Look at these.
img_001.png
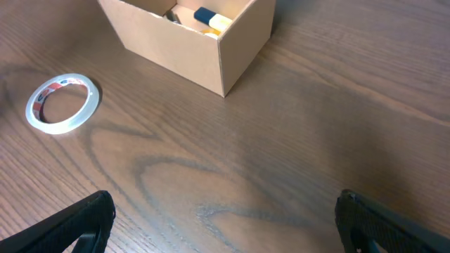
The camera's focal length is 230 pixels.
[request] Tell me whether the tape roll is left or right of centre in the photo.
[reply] left
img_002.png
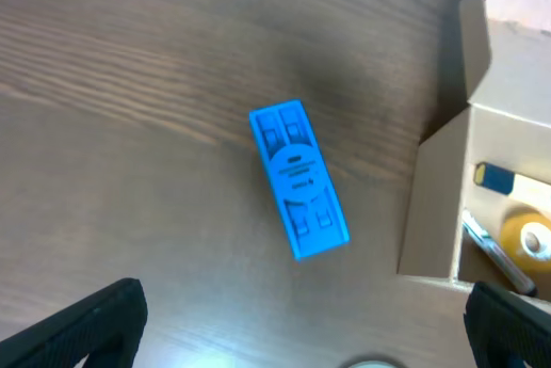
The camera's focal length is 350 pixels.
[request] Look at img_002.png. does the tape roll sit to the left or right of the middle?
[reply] right
